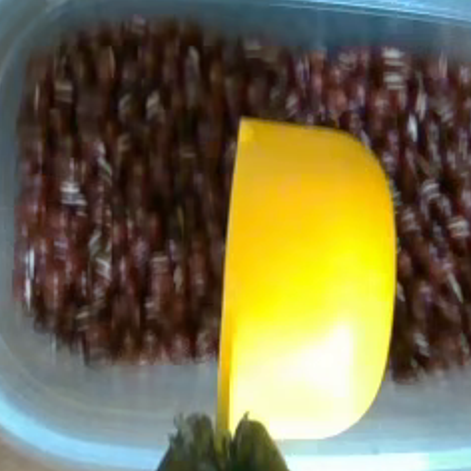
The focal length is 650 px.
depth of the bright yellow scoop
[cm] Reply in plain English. That's 11.1 centimetres.
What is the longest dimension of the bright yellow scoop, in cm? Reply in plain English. 5.7 centimetres or so.
